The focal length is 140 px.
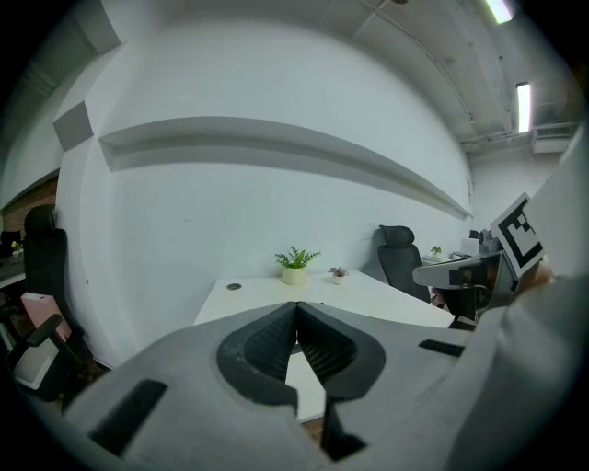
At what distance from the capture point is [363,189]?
86.2 cm

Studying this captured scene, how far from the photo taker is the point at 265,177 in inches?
26.29

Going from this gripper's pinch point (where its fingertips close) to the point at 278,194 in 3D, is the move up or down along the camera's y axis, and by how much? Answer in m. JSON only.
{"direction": "up", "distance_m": 0.259}

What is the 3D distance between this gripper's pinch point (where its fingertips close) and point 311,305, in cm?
1.2

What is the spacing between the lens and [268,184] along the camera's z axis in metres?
0.675

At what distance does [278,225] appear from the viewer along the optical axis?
0.708 m

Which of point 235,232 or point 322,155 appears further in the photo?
point 322,155

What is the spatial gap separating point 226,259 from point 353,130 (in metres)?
0.965

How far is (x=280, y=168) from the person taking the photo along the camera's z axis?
2.251 feet

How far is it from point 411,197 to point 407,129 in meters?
0.617

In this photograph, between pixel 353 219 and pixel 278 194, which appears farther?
pixel 353 219

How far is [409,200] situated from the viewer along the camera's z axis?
1.046m

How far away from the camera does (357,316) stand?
7.9 centimetres

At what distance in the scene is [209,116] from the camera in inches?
16.38

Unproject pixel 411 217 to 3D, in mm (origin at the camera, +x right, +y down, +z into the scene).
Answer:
(1104, -158, 1075)

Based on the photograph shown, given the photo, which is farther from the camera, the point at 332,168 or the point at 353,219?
the point at 353,219

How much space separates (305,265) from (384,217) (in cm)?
73.8

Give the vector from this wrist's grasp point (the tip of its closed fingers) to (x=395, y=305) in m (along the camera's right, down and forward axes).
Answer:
(0.368, 0.214, 0.307)

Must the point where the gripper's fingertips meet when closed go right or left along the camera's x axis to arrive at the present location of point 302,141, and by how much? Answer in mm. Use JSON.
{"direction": "right", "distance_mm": 33}

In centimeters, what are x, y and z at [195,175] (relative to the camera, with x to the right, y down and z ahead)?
(-48.1, -28.9, 56.3)

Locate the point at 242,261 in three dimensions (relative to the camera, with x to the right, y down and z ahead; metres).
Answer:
(-0.261, 0.138, 0.666)

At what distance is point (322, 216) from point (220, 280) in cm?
64.1

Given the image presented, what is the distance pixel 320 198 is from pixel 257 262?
19.50 inches

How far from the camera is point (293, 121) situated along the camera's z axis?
0.524m

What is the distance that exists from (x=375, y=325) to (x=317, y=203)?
0.737 meters
